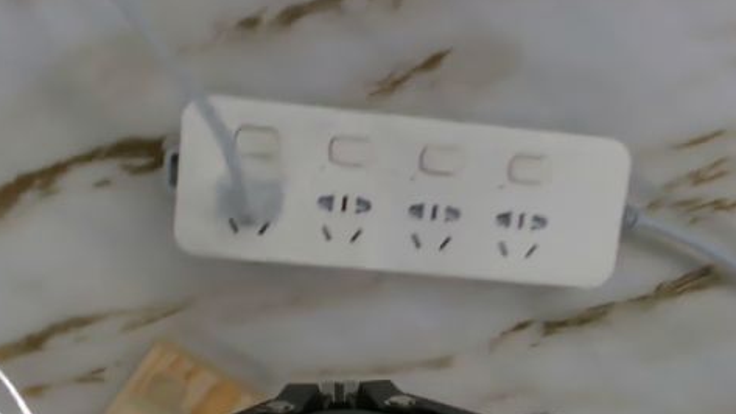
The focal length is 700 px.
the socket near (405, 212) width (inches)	2.8
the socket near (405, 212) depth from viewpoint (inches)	12.8
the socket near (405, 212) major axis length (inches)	8.2
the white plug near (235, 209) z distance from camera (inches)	12.5
